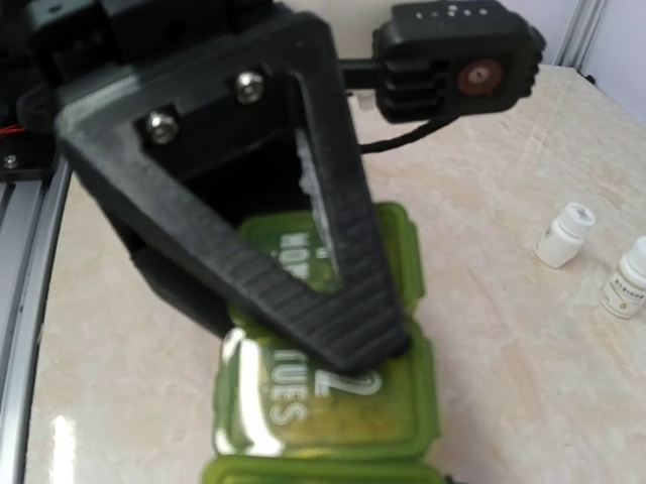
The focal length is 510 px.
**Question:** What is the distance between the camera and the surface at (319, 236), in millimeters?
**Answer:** 109 mm.

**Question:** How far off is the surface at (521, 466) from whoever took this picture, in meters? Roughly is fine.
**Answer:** 0.26 m.

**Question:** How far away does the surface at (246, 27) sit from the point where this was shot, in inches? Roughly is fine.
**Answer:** 4 in.

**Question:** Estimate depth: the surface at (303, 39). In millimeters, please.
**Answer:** 109 mm.

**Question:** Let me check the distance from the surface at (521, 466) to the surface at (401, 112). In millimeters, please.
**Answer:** 217 mm.

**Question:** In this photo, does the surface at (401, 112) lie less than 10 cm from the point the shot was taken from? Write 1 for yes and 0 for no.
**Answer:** 0

